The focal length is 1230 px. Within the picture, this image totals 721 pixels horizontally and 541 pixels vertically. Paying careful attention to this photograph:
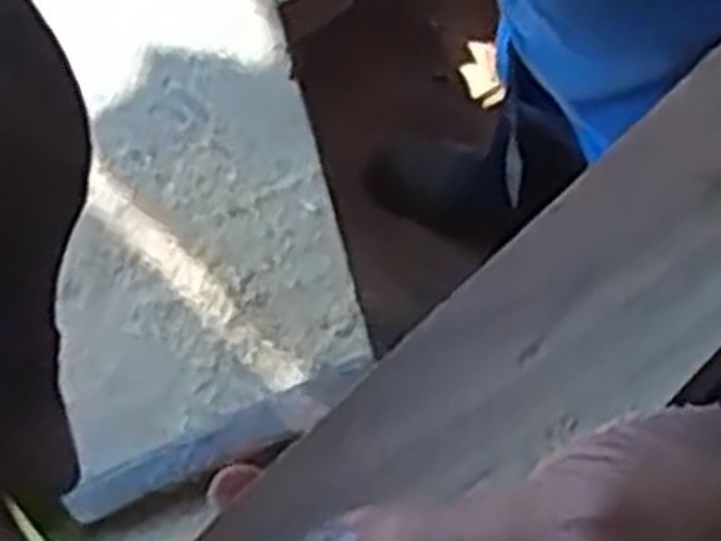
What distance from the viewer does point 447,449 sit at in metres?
0.256

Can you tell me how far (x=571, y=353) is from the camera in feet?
0.867

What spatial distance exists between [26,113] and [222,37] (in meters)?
0.588

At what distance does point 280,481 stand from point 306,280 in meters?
0.486

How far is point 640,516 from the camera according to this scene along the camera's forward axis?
8.35 inches

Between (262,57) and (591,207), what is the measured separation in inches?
21.61

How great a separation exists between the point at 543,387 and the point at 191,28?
1.942 ft

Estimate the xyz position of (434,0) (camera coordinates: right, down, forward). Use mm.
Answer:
(90, -325, 1483)

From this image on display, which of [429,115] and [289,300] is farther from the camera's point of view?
[429,115]

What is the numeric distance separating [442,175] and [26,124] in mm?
1244

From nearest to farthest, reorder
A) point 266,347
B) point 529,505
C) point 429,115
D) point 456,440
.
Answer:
point 529,505 → point 456,440 → point 266,347 → point 429,115

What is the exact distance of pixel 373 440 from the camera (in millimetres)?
259

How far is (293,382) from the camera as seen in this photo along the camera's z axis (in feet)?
2.362

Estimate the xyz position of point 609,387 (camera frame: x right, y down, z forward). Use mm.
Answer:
(53, 25, 259)

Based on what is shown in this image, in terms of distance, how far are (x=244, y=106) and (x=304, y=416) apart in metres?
0.218

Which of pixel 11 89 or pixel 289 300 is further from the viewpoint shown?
pixel 289 300

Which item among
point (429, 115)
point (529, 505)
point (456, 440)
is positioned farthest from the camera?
point (429, 115)

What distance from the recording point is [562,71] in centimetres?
45.3

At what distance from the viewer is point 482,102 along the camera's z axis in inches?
59.21

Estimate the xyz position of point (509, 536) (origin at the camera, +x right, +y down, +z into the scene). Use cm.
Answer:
(2.6, 4.7, 21.5)

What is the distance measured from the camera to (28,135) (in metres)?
0.231

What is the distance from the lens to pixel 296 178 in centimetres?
76.3
